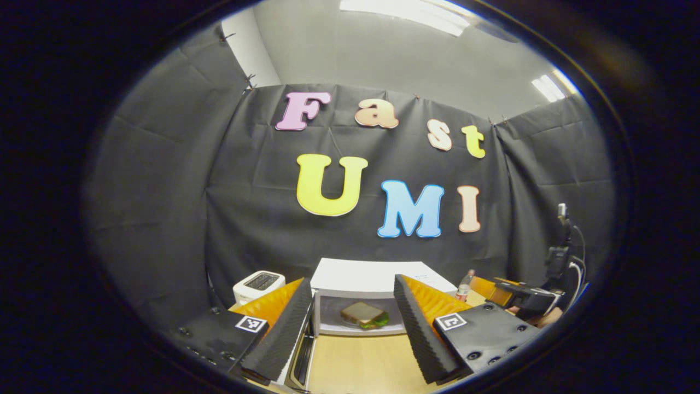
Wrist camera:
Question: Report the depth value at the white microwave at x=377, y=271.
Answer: 543 mm

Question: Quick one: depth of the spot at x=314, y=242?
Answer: 772 mm

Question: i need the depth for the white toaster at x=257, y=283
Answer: 494 mm

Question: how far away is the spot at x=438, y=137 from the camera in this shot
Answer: 947 mm

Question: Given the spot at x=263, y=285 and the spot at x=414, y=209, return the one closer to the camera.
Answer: the spot at x=263, y=285

